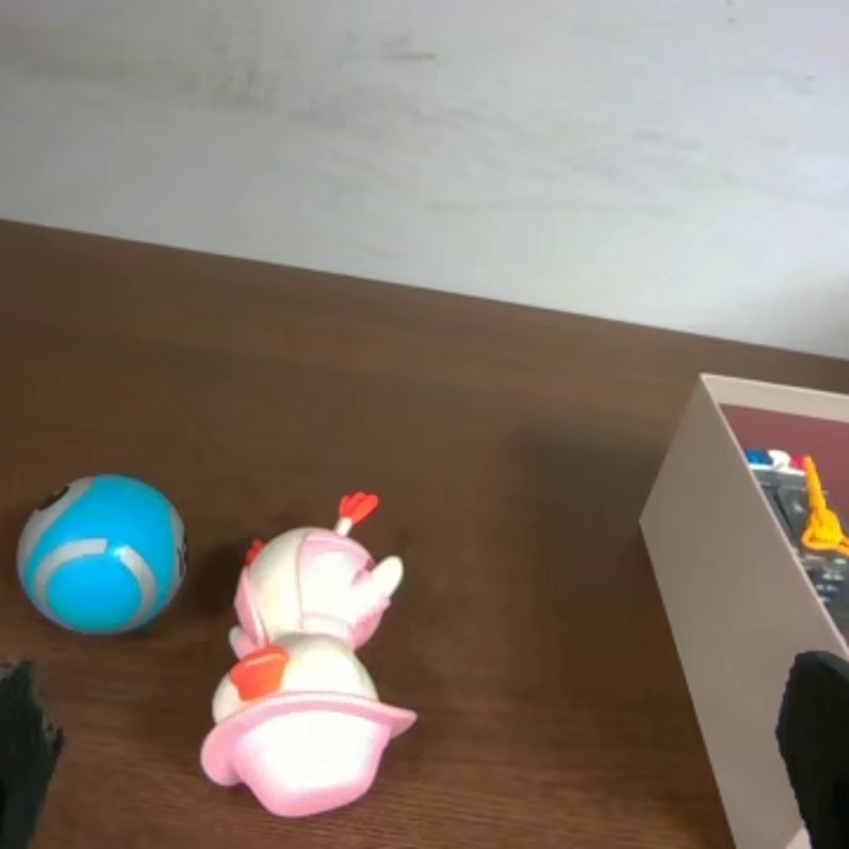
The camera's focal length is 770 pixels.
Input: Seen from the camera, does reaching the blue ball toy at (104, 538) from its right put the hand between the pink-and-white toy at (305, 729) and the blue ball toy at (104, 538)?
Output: Yes.
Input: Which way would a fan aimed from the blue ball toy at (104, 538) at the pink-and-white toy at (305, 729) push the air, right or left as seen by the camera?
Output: Right.
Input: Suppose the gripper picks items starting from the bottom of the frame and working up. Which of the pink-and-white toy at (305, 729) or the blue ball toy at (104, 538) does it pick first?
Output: The pink-and-white toy.
